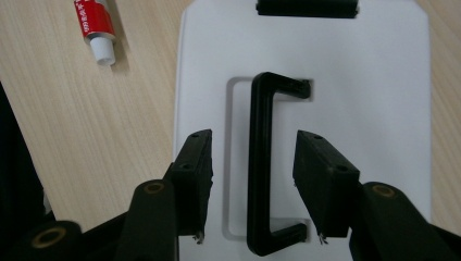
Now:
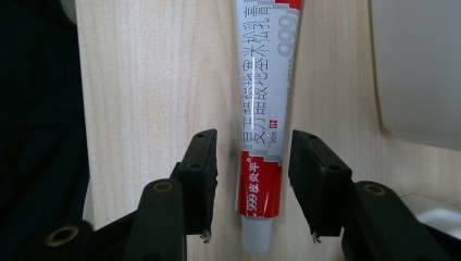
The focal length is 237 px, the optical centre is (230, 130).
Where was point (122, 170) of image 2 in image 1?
[15, 56]
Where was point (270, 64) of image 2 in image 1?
out of view
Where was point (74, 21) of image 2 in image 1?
out of view
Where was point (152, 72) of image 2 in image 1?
out of view
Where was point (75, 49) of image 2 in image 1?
out of view
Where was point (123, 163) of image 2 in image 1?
[14, 51]
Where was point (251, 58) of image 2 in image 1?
out of view
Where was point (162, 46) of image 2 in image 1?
out of view
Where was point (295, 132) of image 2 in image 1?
on the gripper
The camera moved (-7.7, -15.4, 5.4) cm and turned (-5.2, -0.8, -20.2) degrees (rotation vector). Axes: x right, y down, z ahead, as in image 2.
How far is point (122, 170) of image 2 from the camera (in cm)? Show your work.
Same point in image 1: (15, 56)
Lens distortion: small
Without the rotation = (15, 56) rotated by (5.2, 0.8, 20.2) degrees = (55, -40)
Parallax in y = -40 - 170 = -210 px
Pixels from centre = -40 - 130 = -170 px
Depth = (focal length * move down - pixels from centre * move ahead) / parallax = (237 * (-15.4) - (-170) * 5.4) / (-210) = (-3649.8 - (-918)) / (-210) = -2731.8 / (-210) = 13.0 cm
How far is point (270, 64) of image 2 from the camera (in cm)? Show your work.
Same point in image 1: out of view, so can't triangulate
Estimated depth ≈ 11.1 cm
